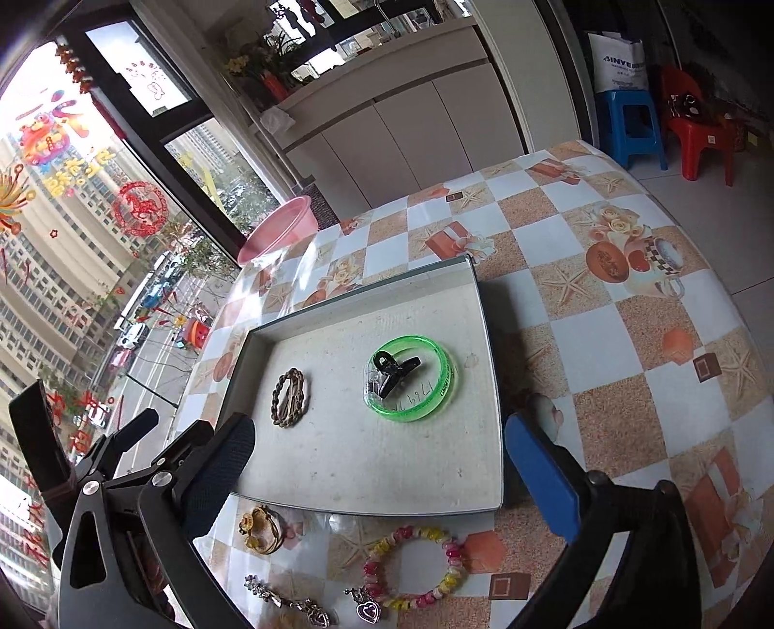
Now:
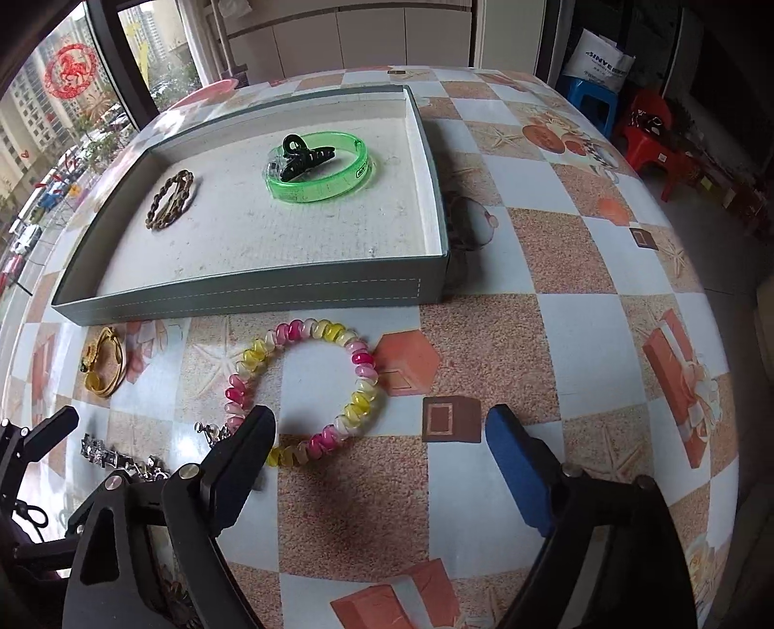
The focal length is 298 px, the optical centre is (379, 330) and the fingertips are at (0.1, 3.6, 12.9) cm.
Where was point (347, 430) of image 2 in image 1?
[441, 593]
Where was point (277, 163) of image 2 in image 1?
[374, 383]
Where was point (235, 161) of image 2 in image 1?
[336, 358]
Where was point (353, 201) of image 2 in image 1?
[442, 419]
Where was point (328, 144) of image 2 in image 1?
[413, 354]
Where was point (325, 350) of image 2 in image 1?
[429, 544]
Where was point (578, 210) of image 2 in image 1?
[641, 364]
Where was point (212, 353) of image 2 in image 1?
[351, 540]
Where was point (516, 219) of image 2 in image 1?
[580, 407]
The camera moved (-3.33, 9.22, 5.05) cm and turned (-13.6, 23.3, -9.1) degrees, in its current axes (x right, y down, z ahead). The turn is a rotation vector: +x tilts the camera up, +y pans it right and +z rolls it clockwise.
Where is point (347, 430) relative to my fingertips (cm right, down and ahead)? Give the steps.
In image 1: (441, 593)
Lens distortion: too large to triangulate
Estimated depth ≈ 11.5 cm
Right of the camera ≈ -1.3 cm
Down from the camera ≈ 4.0 cm
Offset = (right, down, depth) - fingertips = (-1.3, 4.0, 11.5) - (0.1, 3.6, 12.9) = (-1.4, 0.4, -1.4) cm
If I closed now, would that point be between the fingertips? yes
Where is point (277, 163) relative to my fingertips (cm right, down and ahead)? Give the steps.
In image 1: (374, 383)
Lens distortion: too large to triangulate
Estimated depth ≈ 17.5 cm
Right of the camera ≈ -7.1 cm
Down from the camera ≈ -11.6 cm
Offset = (right, down, depth) - fingertips = (-7.1, -11.6, 17.5) - (0.1, 3.6, 12.9) = (-7.2, -15.2, 4.6) cm
If I closed now, would that point be between the fingertips? no
